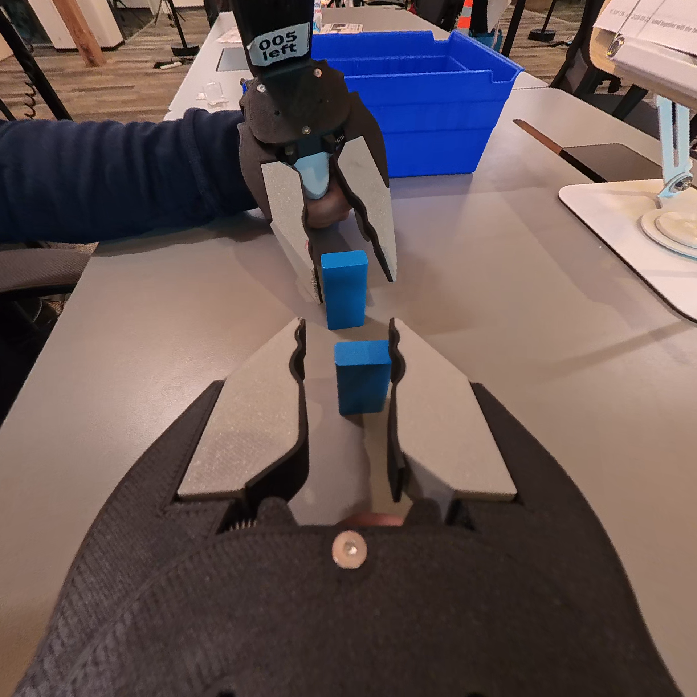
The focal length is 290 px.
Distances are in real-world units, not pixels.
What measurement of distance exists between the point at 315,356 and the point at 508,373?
140 millimetres

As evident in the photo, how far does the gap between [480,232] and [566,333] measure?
140 mm

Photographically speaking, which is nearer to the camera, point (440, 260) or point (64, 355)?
point (64, 355)

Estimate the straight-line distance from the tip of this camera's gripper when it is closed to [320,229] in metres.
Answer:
0.199

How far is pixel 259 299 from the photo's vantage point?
0.834 ft

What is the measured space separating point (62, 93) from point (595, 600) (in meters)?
5.015

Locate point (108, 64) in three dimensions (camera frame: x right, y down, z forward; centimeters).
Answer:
(-297.0, -351.4, 362.2)

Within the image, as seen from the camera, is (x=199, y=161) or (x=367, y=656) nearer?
(x=367, y=656)

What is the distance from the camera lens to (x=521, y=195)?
1.160ft

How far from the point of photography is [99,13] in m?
3.665

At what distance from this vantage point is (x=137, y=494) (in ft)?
0.202

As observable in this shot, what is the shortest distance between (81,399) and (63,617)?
0.208 m

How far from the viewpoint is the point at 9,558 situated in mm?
148

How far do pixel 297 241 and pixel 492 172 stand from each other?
1.091 feet

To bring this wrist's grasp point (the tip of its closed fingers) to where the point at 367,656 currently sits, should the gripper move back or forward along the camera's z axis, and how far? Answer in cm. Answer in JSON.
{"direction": "back", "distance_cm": 11.4}

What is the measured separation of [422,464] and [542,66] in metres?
5.316

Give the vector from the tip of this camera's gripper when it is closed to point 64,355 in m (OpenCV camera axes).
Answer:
(-0.213, 0.020, 0.068)

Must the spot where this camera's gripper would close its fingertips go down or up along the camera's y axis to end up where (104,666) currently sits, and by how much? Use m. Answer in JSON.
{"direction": "down", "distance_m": 0.056}

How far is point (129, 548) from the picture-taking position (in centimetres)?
5.3

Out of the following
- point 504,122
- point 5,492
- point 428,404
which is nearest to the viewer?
point 428,404

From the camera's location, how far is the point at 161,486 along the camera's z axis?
0.207 ft

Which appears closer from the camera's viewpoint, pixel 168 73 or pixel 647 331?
pixel 647 331

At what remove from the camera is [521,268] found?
0.906 feet

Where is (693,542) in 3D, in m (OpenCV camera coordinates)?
(0.178, 0.100, 0.151)

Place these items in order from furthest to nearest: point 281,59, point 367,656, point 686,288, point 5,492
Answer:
point 686,288
point 281,59
point 5,492
point 367,656

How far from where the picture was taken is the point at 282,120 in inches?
7.87

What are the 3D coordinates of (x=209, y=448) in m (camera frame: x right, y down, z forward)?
(-0.034, 0.024, 0.071)
